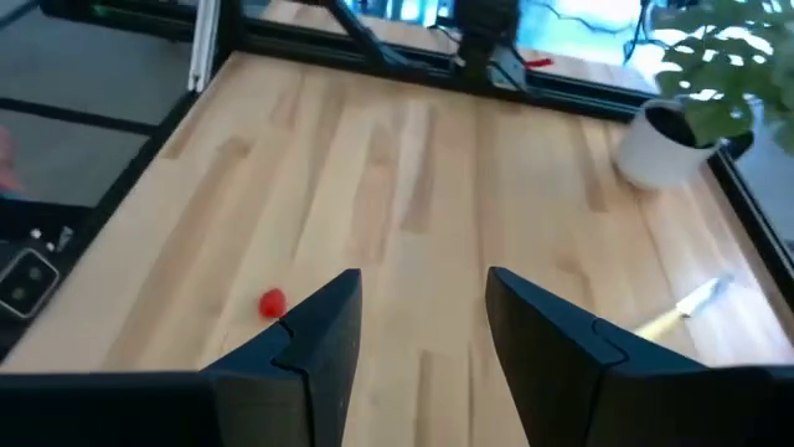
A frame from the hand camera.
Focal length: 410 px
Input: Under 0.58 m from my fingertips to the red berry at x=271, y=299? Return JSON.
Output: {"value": true}
